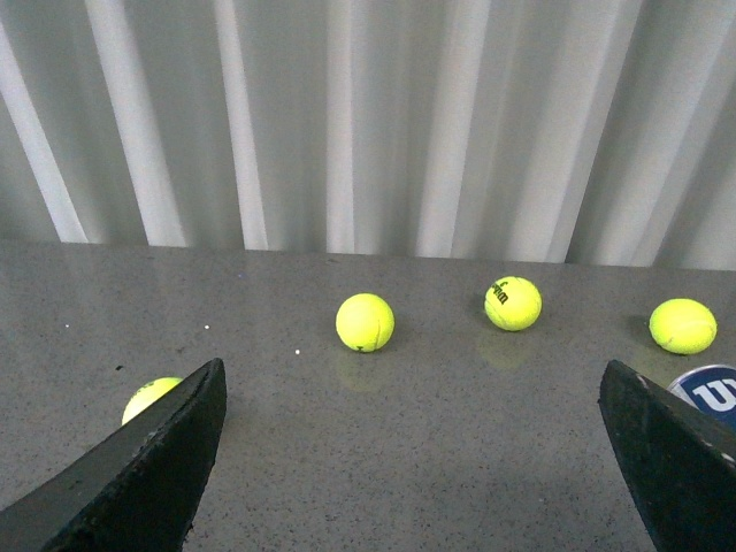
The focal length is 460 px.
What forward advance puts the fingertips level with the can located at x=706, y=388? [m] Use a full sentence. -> Looking down the gripper's axis, the fingertips are behind the can located at x=706, y=388 by 0.175 m.
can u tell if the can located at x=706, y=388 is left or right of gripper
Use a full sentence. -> The can located at x=706, y=388 lies to the gripper's right.
